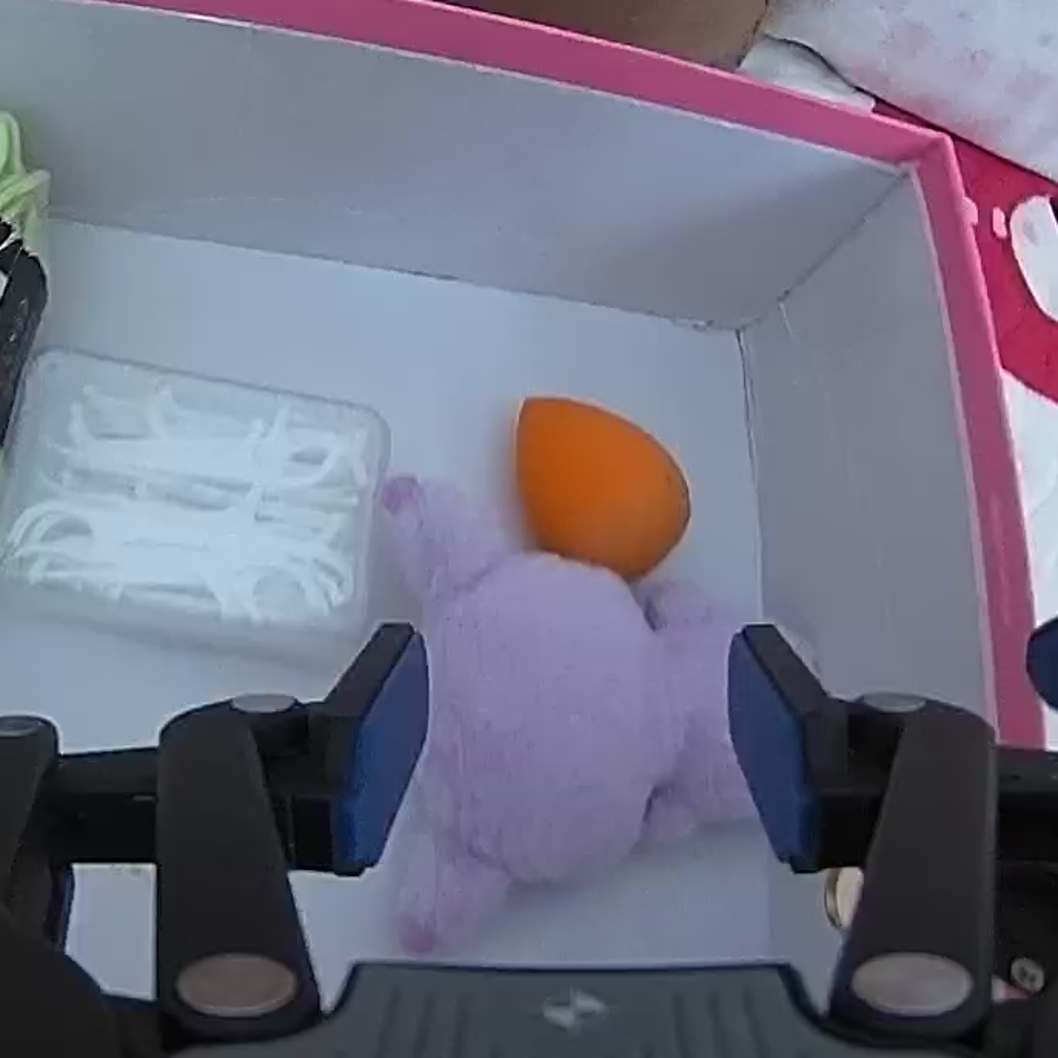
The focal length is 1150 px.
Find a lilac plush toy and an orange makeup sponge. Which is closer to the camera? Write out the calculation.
Lilac plush toy: pixel (556, 710), depth ≈ 24.6 cm
Orange makeup sponge: pixel (601, 492), depth ≈ 28.0 cm
Comparison: 24.6 < 28.0
Closer to the camera: lilac plush toy
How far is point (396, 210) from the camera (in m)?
0.29
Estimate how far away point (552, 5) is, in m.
0.31
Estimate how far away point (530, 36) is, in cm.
23.4
